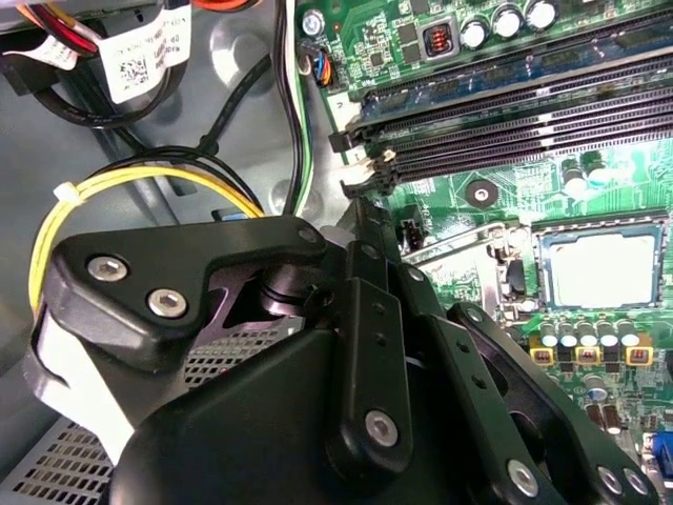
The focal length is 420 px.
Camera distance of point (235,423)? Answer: Approx. 0.060 meters
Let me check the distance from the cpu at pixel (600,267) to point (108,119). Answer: Approx. 0.173 meters
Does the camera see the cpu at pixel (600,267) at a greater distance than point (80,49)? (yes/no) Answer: Yes
